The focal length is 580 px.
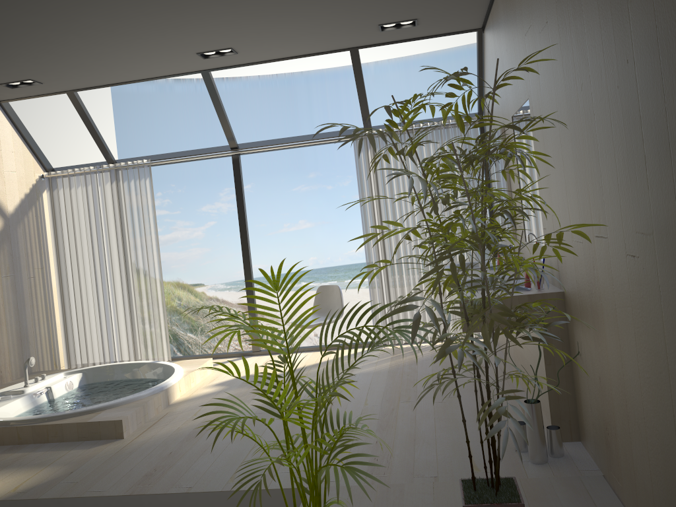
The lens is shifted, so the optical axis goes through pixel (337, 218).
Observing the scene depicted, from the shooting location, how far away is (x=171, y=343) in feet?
49.7

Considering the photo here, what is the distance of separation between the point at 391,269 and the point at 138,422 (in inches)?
105

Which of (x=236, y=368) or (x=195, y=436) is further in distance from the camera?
(x=195, y=436)

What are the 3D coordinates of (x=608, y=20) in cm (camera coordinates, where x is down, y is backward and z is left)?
(-65, -192, -89)

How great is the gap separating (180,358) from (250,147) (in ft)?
7.50

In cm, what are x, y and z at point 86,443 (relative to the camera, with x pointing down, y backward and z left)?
(146, -378, 163)

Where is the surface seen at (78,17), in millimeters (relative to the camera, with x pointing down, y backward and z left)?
(-1303, -3790, 1685)

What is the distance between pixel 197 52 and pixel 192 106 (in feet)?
37.4

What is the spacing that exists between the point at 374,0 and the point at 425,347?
123 inches

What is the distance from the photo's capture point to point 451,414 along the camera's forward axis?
360 cm

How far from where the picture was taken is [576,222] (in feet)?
8.55

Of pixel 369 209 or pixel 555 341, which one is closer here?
pixel 555 341

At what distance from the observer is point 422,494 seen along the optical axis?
2.62 m

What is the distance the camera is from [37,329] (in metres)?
5.81

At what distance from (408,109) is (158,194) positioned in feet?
46.3

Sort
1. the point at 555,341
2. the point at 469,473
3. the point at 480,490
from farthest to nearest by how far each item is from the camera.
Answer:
1. the point at 555,341
2. the point at 469,473
3. the point at 480,490

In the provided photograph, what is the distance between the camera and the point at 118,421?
3.81 m

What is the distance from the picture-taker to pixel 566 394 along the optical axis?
301cm

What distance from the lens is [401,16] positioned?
14.5 ft

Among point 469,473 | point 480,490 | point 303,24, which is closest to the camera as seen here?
point 480,490

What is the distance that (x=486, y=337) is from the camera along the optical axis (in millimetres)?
1655

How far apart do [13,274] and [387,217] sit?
11.8 ft

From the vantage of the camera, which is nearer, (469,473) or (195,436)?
(469,473)
